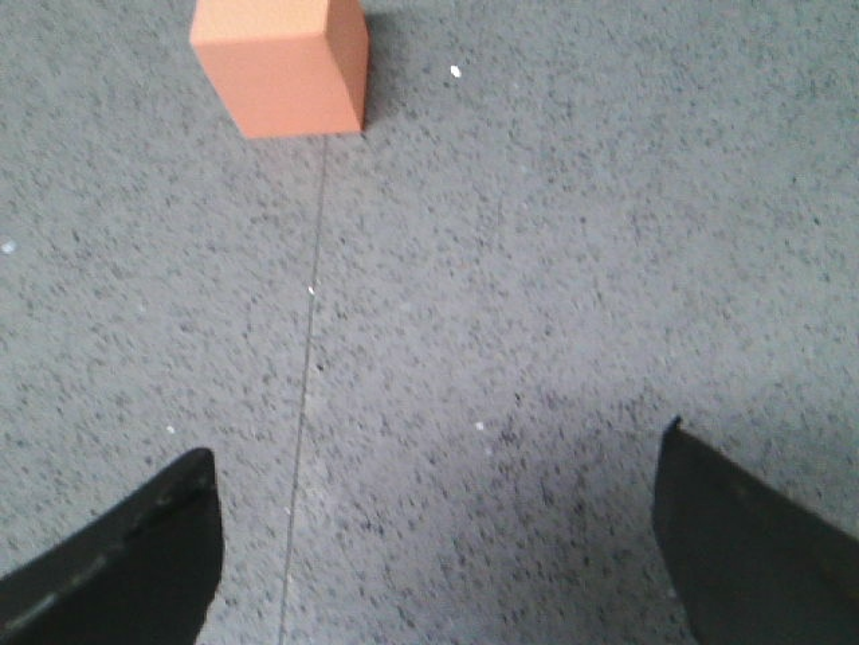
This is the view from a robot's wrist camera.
How much does the wrist need to advance for the fingertips to be even with the orange cube?

20.7 centimeters

I need to point straight at the orange cube. How much left/right, how much up/down?

Left 6.5 centimeters, then up 6.9 centimeters

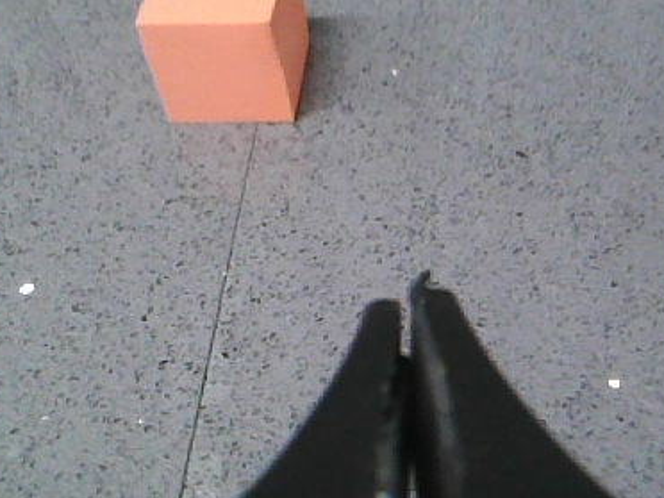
How much does the wrist need to advance for the fingertips to be even with the orange cube?

26.7 centimeters

